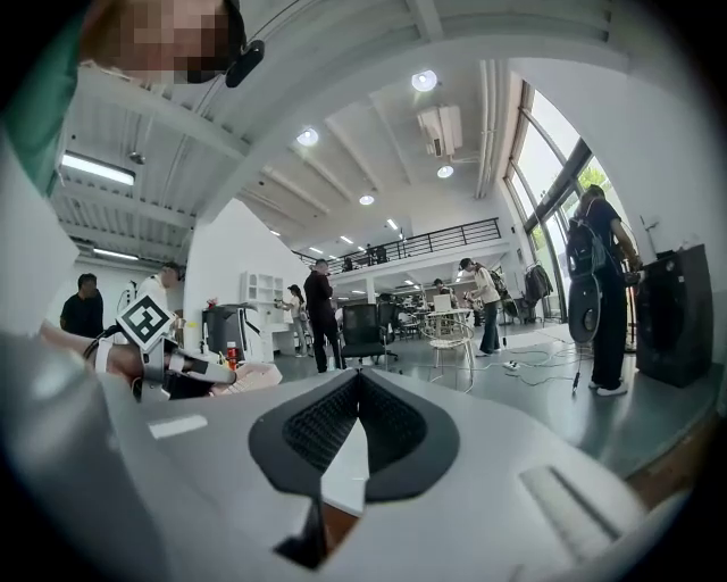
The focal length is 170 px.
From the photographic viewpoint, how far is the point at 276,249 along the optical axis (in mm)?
4069

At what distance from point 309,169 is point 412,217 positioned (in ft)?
13.456

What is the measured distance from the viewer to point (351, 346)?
2046mm

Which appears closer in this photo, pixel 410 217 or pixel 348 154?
pixel 348 154

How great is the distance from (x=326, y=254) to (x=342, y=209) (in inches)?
107.86

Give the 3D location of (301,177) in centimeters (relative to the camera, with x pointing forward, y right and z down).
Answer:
(539.2, -205.2, -380.8)

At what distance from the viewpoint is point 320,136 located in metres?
3.977

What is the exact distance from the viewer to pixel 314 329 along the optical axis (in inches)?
92.91

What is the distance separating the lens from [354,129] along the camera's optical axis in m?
3.818

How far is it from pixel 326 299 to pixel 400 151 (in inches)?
203.37

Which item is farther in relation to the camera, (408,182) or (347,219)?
(347,219)

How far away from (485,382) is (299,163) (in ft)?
22.357

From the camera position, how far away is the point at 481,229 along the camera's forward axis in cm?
486.7

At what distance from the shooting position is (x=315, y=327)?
2.356 metres

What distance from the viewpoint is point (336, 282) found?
717.7cm

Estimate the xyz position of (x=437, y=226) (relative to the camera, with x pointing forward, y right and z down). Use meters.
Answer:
(5.633, 2.813, -2.056)
